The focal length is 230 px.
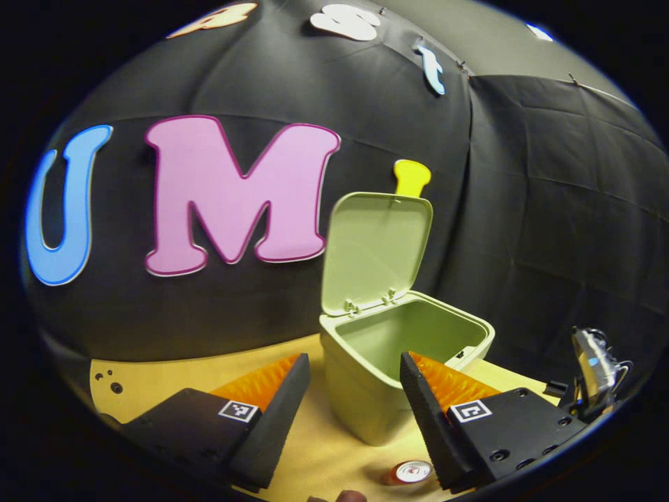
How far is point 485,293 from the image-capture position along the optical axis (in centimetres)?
74.4

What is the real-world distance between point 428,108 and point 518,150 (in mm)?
435

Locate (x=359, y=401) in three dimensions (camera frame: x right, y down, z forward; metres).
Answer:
(0.029, 0.231, 0.238)

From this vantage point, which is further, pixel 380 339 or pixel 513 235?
pixel 513 235

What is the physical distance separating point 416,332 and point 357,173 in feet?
1.31

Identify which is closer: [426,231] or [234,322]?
[426,231]

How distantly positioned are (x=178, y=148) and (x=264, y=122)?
0.16 metres

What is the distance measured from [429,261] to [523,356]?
2.061 feet

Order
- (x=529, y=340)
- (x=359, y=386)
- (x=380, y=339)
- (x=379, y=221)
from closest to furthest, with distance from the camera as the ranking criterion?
(x=359, y=386)
(x=379, y=221)
(x=380, y=339)
(x=529, y=340)

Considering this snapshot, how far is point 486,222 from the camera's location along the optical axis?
728 mm

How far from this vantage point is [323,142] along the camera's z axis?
0.40 meters

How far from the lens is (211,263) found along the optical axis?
36.6 centimetres

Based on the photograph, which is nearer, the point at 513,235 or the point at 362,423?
the point at 362,423

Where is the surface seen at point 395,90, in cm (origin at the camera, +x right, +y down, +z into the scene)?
(15.5, -50.8, 45.1)

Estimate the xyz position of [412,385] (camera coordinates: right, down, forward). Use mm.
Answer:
(44, 90, 102)

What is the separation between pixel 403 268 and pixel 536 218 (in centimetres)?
68.2

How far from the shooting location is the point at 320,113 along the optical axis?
1.240ft

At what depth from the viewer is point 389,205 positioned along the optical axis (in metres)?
0.29

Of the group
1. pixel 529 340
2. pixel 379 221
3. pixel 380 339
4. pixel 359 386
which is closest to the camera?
pixel 359 386

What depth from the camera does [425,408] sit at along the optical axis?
74mm

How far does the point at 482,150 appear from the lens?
2.275ft

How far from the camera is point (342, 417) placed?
320 mm

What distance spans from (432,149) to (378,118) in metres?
0.24
